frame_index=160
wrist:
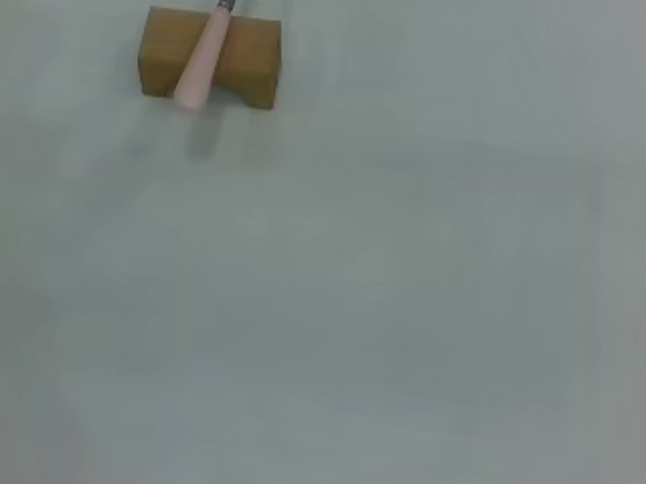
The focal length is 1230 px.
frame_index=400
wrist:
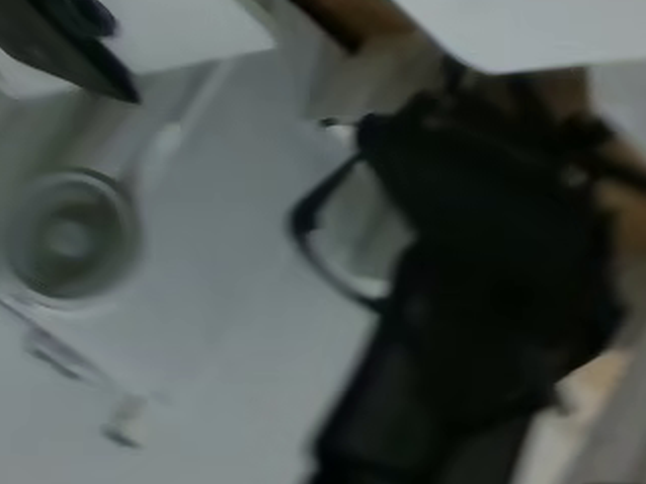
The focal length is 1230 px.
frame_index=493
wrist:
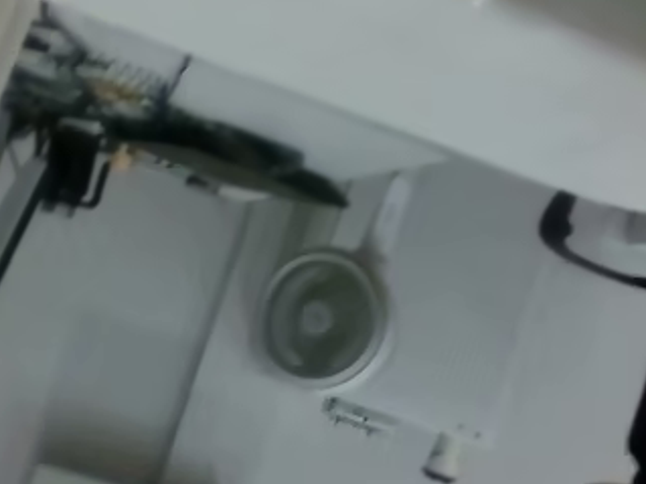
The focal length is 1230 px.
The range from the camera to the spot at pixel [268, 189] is 1.86 m.
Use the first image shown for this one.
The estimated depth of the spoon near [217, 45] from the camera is 0.53 m.
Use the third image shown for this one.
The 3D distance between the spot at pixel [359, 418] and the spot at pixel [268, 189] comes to 1.42 m.
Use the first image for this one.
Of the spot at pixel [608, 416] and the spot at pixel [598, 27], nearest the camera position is the spot at pixel [608, 416].
